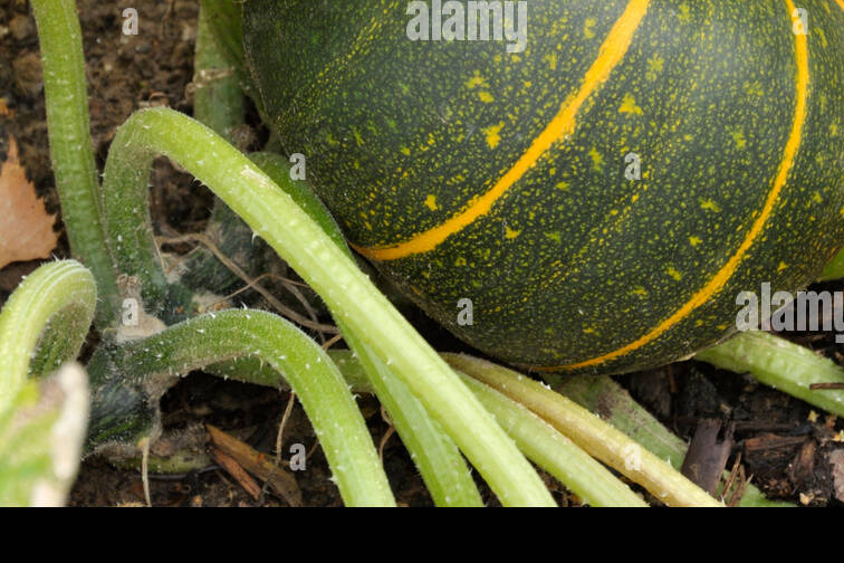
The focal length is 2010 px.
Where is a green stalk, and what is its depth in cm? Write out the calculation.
Position in the image: (313, 269)
Edge pixels: (126, 122), (548, 496)
Span in pixels = √((548 - 126)² + (496 - 122)²) = 564 px
Actual span ≈ 15.7 cm
Distance from the camera = focal length · actual span / span in pixels = 2010 · 15.7 / 564 = 56.0 cm
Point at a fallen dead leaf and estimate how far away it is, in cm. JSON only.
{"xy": [7, 223], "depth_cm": 72.1}
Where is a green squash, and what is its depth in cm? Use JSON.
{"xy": [558, 45], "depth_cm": 61.2}
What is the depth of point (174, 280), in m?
0.703
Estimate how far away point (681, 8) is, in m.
0.623
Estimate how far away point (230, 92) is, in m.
0.742
